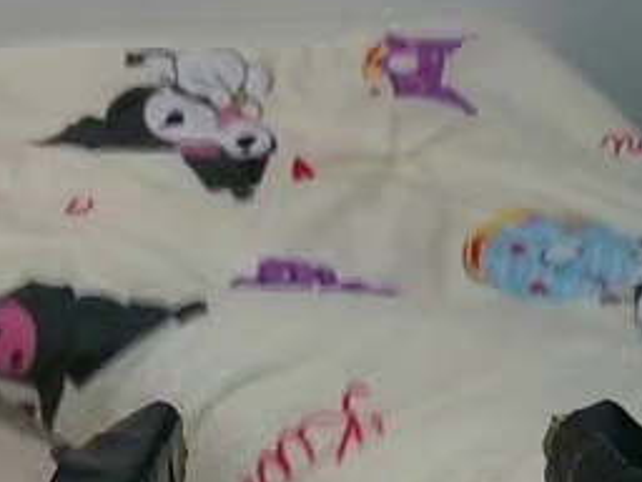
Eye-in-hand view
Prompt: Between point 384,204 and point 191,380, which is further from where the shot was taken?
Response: Point 384,204 is more distant.

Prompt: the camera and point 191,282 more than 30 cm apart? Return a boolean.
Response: true

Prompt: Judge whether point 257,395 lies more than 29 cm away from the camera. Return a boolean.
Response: true

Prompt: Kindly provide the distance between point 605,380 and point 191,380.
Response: I'd say 21.2 cm.

